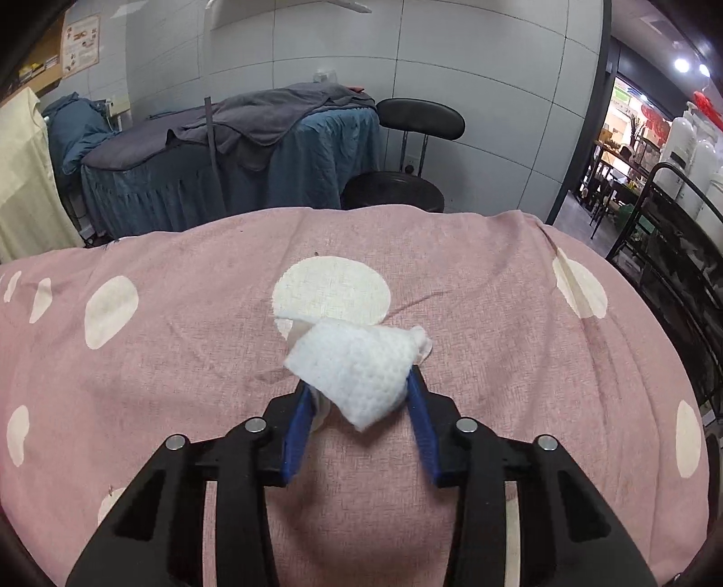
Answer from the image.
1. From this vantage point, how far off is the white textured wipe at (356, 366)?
I'd say 105 mm.
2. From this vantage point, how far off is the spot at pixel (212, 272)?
I'd say 176 mm.
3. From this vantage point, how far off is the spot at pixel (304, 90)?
I'd say 585 mm.
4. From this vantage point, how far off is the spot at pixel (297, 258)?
I'd say 179 mm.
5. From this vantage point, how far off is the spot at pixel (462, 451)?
I'd say 69 mm.
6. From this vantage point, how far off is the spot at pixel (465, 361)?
I'd say 128 mm.
